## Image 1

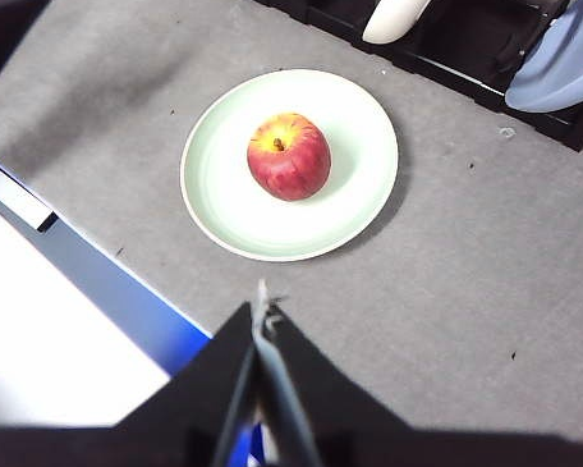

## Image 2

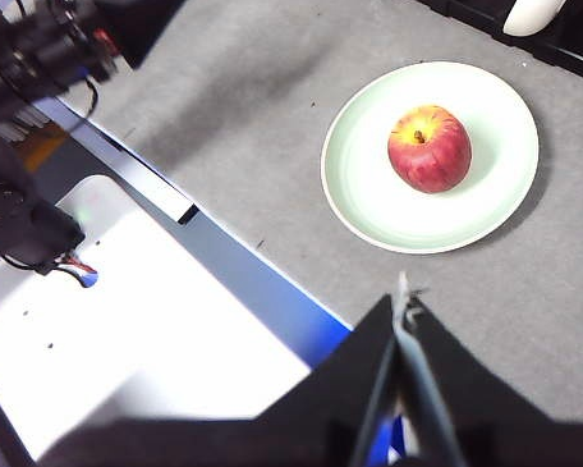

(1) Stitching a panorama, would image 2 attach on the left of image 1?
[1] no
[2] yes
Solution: [2] yes
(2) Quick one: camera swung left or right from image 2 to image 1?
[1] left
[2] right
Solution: [2] right
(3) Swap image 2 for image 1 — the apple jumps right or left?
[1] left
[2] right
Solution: [1] left
